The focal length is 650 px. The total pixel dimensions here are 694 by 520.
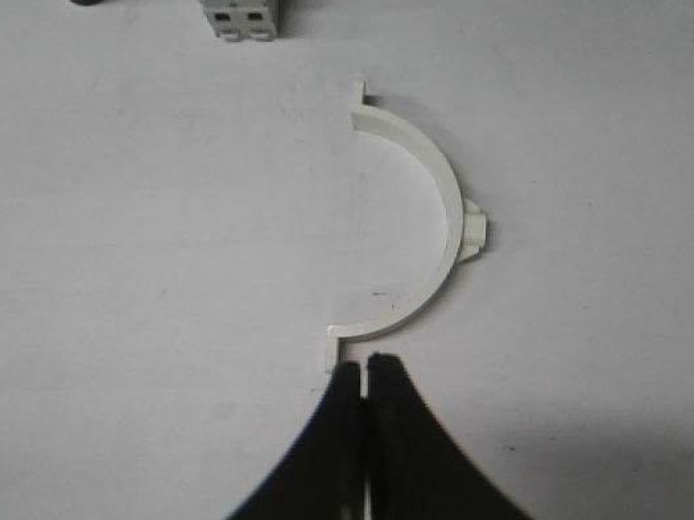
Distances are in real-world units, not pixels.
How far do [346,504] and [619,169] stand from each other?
12.06 inches

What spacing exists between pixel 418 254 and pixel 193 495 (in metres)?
0.156

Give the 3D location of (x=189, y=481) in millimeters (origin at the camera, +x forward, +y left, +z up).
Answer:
(309, 73, -102)

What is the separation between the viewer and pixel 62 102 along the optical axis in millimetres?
364

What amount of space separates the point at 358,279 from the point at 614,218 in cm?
13.4

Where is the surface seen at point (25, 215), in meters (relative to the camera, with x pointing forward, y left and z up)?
(0.348, 0.169, 0.023)

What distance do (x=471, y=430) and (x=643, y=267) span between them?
118 millimetres

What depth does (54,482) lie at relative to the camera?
1.025 ft

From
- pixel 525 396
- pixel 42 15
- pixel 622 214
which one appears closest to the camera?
pixel 525 396

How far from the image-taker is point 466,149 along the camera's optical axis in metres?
0.345

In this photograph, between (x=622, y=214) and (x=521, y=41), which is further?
(x=521, y=41)

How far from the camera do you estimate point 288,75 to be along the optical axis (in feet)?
1.187

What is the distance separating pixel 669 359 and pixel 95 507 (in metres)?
0.276

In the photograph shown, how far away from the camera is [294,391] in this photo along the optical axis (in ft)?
1.039

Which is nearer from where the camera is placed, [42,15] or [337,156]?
[337,156]

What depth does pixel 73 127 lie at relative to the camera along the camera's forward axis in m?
0.360

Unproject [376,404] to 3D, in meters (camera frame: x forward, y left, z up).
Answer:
(0.099, -0.004, -0.022)

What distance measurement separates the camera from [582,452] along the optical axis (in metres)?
0.302

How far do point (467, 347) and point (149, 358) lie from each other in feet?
0.511

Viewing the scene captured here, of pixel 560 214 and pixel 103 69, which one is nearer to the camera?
pixel 560 214

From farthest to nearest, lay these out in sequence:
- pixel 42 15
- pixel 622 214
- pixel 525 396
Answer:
pixel 42 15, pixel 622 214, pixel 525 396

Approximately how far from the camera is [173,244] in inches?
13.37

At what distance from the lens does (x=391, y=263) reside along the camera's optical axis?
1.087 feet
